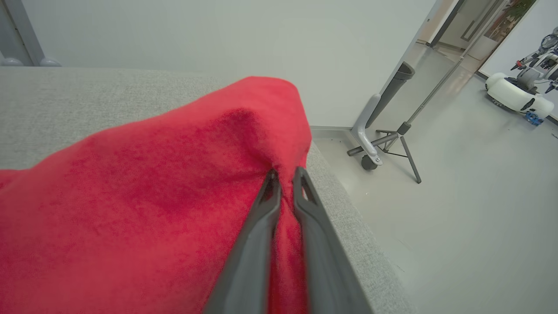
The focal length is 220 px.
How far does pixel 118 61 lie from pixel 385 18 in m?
0.761

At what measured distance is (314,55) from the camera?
2.203 feet

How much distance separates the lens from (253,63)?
0.628 m

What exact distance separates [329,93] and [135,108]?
69.5 cm

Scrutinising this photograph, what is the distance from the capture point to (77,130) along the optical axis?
0.193 meters

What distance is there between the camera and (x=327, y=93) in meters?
0.808

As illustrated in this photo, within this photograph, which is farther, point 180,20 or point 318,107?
point 318,107

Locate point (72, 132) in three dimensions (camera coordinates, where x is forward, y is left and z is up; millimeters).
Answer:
(189, 187, 21)

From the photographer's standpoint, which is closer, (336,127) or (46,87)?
(46,87)

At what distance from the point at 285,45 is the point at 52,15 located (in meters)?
0.528

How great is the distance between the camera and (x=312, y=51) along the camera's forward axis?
661 mm

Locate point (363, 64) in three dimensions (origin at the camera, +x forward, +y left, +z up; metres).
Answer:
(0.759, -0.303, 0.324)

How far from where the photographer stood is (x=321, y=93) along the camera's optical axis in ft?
2.610

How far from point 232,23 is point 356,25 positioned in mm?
373

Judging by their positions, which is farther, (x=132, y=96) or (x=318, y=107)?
(x=318, y=107)

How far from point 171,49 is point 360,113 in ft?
2.507

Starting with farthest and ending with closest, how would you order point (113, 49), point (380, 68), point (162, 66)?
1. point (380, 68)
2. point (162, 66)
3. point (113, 49)

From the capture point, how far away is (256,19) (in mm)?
547

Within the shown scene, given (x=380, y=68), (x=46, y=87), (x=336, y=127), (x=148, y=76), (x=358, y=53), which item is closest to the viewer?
(x=46, y=87)

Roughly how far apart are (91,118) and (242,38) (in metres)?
0.463

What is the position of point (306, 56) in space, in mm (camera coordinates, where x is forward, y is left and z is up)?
(665, -88, 309)

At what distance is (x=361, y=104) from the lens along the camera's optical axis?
0.911 meters

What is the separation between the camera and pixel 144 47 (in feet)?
1.662
